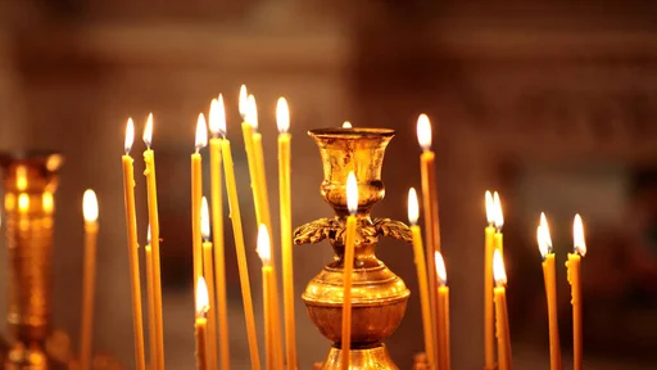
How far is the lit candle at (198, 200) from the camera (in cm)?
175.7
